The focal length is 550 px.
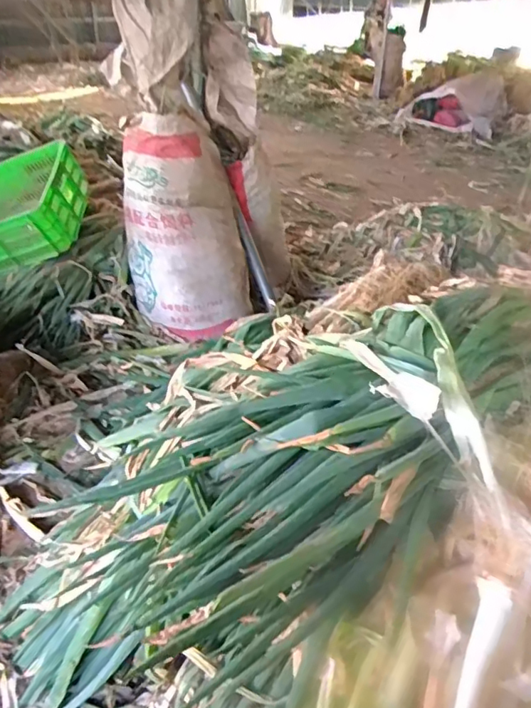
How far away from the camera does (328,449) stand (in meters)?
0.679

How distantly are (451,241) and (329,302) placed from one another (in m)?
1.220

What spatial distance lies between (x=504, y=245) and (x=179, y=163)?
4.276ft

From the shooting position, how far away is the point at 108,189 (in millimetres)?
2042

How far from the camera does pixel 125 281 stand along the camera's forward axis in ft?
5.999

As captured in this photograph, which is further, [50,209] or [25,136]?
[25,136]

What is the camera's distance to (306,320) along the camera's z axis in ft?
3.720

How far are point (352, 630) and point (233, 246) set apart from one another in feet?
4.365

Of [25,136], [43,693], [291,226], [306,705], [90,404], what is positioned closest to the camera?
[306,705]

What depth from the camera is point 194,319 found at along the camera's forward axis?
5.759 feet

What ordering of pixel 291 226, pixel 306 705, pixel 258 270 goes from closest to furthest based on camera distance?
1. pixel 306 705
2. pixel 258 270
3. pixel 291 226

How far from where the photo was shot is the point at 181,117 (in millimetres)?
1514

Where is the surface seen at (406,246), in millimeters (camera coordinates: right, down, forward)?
(558, -426, 2175)

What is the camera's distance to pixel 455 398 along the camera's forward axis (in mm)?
666

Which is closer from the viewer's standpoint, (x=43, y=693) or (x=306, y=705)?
(x=306, y=705)

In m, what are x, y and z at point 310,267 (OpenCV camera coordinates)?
(0.191, -0.365, 2.323)

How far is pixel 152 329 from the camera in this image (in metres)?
1.752

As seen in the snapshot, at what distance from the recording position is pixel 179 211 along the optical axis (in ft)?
5.342

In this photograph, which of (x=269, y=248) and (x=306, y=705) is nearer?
(x=306, y=705)

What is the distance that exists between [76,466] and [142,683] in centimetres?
58.8

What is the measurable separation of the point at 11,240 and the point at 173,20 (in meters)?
0.792

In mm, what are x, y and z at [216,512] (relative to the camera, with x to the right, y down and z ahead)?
(-57, 186, 646)

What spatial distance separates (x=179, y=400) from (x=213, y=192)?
2.945ft
